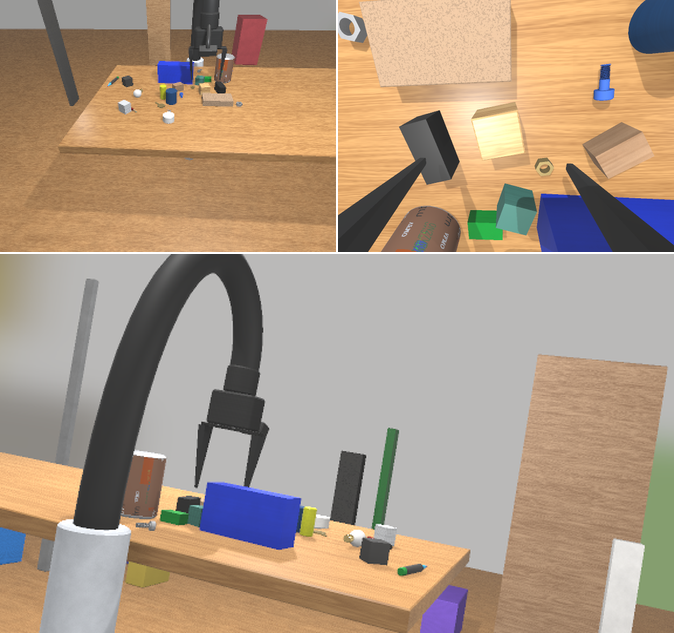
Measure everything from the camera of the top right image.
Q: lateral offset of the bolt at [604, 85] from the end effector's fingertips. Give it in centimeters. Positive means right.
9.0
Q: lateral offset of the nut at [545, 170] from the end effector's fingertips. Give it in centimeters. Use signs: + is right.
5.2
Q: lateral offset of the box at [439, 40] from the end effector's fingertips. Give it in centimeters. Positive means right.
-4.3
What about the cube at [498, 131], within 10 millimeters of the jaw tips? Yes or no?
No
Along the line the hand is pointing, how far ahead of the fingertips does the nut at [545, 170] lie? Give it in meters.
0.048
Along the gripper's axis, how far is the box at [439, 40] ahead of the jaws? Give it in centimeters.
2.8
